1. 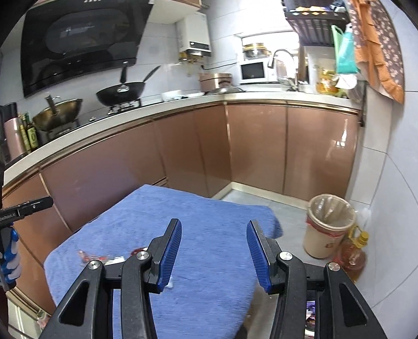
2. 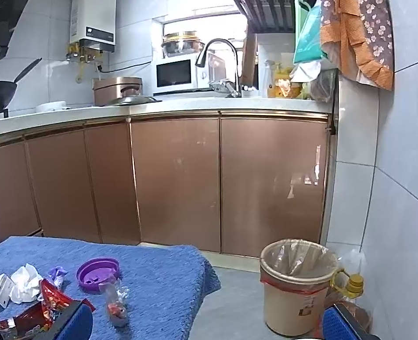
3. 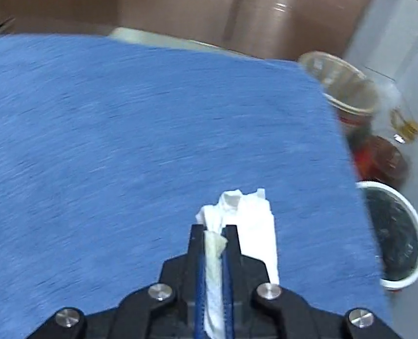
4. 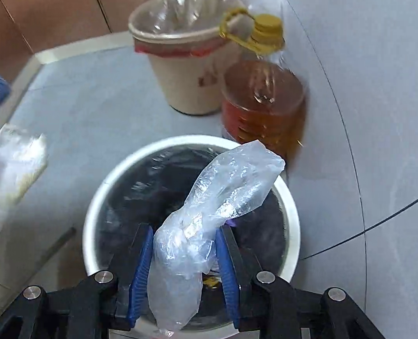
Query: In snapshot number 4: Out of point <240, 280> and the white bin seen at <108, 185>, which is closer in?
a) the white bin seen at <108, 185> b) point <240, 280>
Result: b) point <240, 280>
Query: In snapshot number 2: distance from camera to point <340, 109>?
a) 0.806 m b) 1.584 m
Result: a) 0.806 m
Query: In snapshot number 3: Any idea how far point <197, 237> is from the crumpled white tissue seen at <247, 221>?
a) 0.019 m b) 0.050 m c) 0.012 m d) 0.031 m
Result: d) 0.031 m
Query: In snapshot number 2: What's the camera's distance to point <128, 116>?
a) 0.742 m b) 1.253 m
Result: b) 1.253 m
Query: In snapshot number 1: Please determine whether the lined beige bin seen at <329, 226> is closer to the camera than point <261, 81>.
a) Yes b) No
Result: a) Yes
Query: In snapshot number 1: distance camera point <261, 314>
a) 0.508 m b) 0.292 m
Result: a) 0.508 m
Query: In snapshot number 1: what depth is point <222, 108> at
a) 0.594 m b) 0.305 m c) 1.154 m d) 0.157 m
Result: c) 1.154 m
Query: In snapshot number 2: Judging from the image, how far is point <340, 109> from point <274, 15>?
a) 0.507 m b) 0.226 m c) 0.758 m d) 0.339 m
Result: c) 0.758 m
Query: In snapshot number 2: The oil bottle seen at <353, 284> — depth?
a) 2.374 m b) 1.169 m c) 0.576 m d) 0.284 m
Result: c) 0.576 m
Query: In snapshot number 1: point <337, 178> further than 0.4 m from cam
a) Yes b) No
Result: a) Yes
